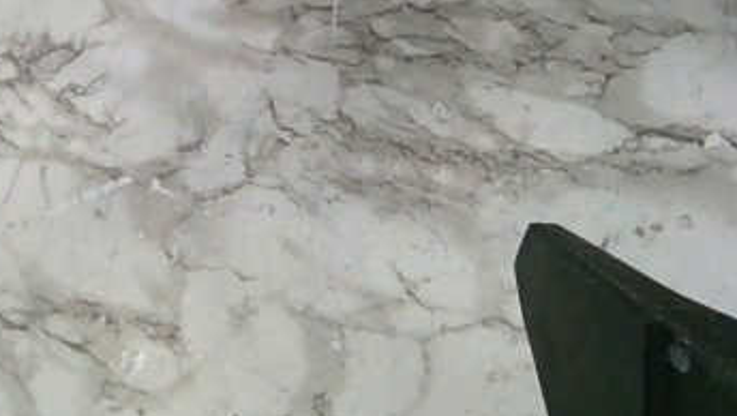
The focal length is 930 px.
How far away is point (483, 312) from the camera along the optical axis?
437 millimetres

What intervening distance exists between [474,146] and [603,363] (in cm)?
33.8

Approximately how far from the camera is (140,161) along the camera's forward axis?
1.662 ft

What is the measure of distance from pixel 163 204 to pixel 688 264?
262 millimetres

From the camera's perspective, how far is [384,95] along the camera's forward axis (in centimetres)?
46.7

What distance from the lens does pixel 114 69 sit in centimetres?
52.1

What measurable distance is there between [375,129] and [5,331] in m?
0.241

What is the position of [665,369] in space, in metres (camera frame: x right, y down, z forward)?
(0.030, 0.016, 0.098)

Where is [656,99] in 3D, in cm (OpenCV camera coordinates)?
(12.8, -4.9, 42.7)

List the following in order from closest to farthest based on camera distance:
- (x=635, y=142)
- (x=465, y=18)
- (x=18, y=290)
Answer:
(x=635, y=142)
(x=465, y=18)
(x=18, y=290)

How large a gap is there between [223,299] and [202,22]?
0.505 ft

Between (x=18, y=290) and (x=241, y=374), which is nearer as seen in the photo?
(x=241, y=374)

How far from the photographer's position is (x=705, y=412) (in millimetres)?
90

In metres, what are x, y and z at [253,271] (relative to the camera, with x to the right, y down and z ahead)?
(-0.059, 0.032, 0.475)

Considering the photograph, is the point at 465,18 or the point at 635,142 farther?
the point at 465,18

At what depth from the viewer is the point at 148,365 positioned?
0.486m

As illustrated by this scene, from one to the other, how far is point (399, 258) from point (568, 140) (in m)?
0.096

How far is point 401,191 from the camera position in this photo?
457 mm

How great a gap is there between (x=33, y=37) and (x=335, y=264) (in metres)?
0.243

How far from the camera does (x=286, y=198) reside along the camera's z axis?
0.476 m

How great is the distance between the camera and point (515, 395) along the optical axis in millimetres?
427

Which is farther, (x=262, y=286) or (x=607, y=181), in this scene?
(x=262, y=286)

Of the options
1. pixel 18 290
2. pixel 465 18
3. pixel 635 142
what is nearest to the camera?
pixel 635 142
